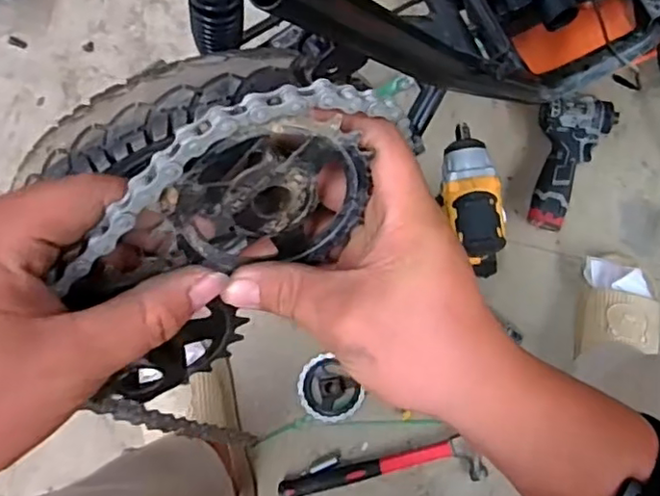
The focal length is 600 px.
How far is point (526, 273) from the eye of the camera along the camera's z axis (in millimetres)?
837

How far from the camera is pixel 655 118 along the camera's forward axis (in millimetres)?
811

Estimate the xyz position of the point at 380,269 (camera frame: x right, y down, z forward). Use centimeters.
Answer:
(2.2, 0.8, 24.3)

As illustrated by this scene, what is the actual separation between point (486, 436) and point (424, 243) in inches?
3.43

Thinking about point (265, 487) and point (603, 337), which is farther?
point (265, 487)

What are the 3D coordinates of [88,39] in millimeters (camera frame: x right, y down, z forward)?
(-328, -298, 949)

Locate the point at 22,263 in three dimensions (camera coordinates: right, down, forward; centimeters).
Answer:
(-9.2, 0.5, 21.3)

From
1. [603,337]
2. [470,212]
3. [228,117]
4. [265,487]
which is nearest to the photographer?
[228,117]

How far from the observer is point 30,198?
21.7cm

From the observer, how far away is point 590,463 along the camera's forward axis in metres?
0.248

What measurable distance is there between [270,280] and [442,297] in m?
0.072

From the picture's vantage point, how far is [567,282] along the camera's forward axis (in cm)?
80.7

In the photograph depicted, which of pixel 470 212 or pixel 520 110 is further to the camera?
pixel 520 110

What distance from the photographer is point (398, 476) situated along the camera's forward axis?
32.45 inches

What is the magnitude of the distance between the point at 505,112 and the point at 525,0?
31.1 centimetres

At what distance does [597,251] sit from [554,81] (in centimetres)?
33.6

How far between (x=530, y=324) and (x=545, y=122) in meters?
0.290

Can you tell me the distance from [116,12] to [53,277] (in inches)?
32.57

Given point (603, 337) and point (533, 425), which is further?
point (603, 337)

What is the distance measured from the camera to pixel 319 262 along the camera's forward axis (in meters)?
0.283

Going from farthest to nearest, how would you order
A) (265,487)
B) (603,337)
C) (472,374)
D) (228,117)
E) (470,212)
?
1. (265,487)
2. (603,337)
3. (470,212)
4. (472,374)
5. (228,117)

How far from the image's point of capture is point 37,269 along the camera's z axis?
0.713 feet

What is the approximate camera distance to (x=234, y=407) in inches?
33.52
